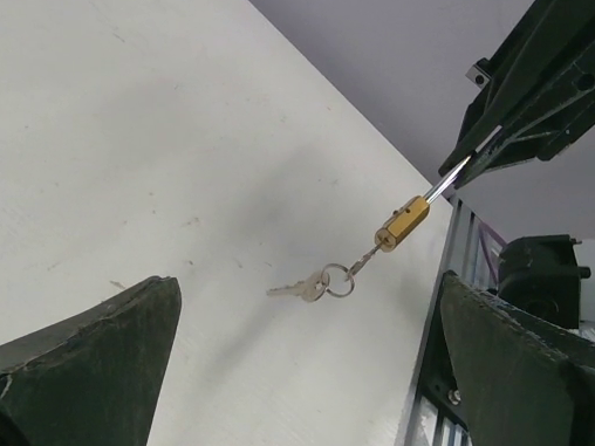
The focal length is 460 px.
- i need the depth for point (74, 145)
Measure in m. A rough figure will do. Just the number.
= 0.34
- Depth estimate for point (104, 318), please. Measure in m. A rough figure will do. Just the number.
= 0.10
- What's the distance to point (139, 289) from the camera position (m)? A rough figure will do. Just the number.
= 0.13
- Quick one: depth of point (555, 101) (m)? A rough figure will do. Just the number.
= 0.23
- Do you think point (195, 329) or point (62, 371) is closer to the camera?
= point (62, 371)
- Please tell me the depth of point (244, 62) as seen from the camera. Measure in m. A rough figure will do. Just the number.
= 0.56
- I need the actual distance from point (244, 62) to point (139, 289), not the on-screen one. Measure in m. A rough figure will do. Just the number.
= 0.48
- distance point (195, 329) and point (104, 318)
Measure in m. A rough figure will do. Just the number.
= 0.21
